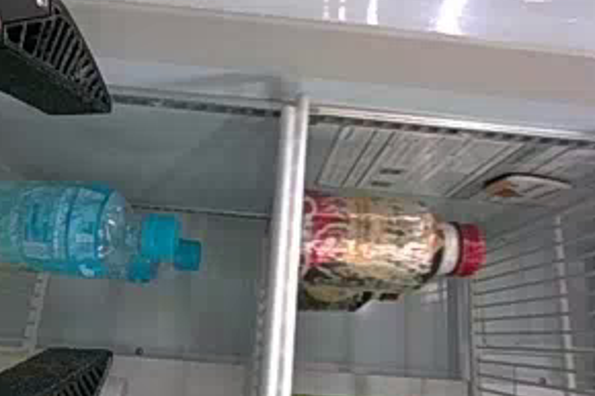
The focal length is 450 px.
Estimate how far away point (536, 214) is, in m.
0.465
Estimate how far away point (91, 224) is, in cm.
28.7
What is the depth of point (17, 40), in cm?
13.0
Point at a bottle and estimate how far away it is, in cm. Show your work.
Location: (64, 228)
Opposite edges: (35, 270), (42, 184)
Size in pixels = sqrt((42 - 35)**2 + (270 - 184)**2) = 86 px
Real size ~ 5.9 cm
Distance from the camera = focal length * real size / size in pixels = 450 * 5.9 / 86 = 30.9 cm
